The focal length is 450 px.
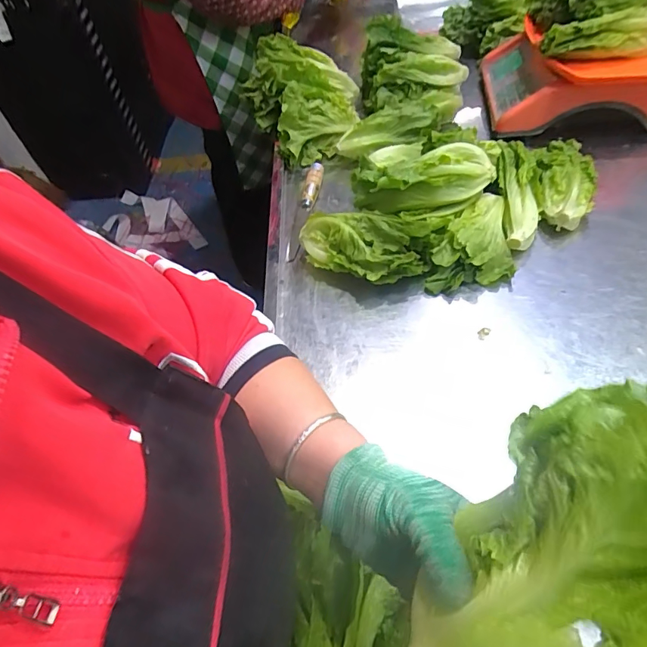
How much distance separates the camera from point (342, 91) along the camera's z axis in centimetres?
84.1

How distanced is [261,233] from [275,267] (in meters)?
0.790

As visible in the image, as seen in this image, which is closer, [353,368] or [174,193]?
[353,368]

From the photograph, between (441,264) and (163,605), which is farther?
(441,264)

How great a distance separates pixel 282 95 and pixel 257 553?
2.509ft

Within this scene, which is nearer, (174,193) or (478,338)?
(478,338)

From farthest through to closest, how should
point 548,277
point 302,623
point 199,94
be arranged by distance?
point 199,94 > point 548,277 > point 302,623

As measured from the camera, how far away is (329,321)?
0.597m

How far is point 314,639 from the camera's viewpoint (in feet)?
1.136

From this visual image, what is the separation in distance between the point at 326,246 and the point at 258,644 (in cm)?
47.3

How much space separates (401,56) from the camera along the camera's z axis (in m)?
0.807

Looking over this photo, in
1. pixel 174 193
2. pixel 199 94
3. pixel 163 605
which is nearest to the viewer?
pixel 163 605

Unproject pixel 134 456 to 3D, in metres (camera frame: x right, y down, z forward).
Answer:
(-0.090, 0.063, 0.215)

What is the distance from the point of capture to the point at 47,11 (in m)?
1.577

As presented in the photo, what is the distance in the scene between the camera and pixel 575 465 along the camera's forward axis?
0.198 meters

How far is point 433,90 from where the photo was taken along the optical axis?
810 mm

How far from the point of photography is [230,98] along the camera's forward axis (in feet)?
3.503

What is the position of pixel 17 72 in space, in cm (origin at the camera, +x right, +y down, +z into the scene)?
(-111.3, -91.2, 164.5)

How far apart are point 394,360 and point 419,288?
11.5 cm

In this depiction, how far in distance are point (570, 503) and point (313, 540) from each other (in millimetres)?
246

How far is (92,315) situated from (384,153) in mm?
604

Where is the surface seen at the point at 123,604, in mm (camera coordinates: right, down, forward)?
(-86, 121, 194)

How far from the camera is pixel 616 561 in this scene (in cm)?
20.3
